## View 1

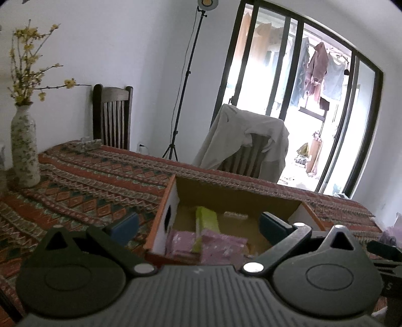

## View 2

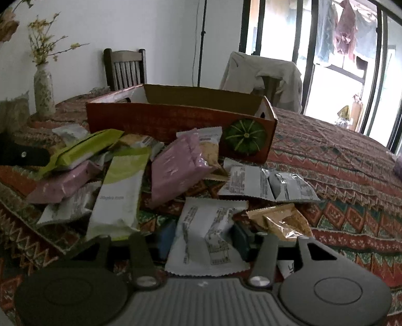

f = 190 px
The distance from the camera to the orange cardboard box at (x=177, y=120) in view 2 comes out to 0.28 meters.
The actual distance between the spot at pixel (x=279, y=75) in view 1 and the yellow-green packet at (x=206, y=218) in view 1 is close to 2.06 meters.
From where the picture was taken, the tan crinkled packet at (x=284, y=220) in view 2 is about 0.17 meters away.
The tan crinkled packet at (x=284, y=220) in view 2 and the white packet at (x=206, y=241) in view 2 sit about 0.09 meters from each other.
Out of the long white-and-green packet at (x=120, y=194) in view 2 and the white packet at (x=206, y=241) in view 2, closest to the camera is the white packet.
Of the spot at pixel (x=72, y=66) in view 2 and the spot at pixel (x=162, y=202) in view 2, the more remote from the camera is the spot at pixel (x=72, y=66) in view 2.
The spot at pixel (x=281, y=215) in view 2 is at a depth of 0.17 meters.
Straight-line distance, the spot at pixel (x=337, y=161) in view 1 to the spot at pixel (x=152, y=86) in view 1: 2.53 meters.
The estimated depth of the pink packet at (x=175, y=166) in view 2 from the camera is 0.20 meters.
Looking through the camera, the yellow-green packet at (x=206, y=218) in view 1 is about 0.35 meters away.
